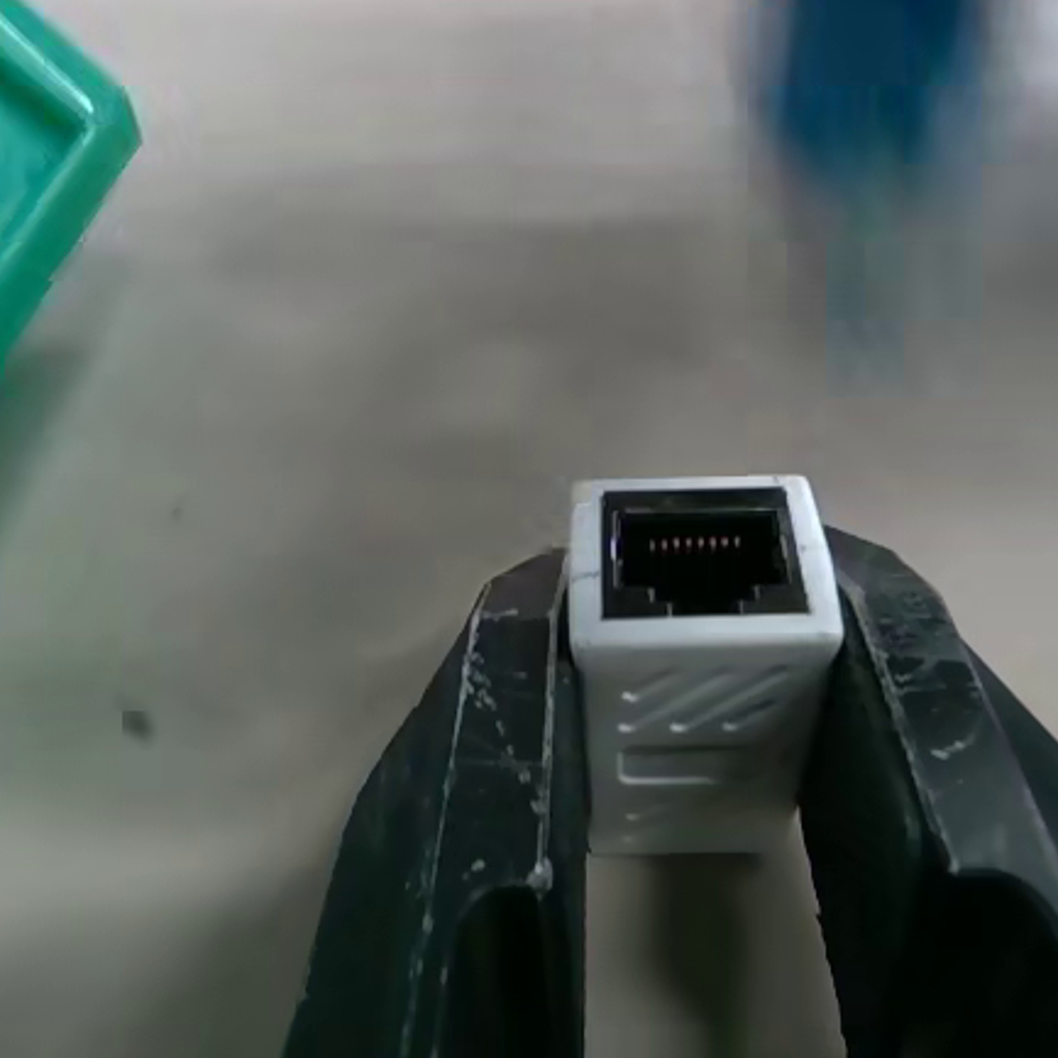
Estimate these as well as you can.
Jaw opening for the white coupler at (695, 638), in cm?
~2.0 cm.
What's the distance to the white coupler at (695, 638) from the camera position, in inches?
~2.9 in.
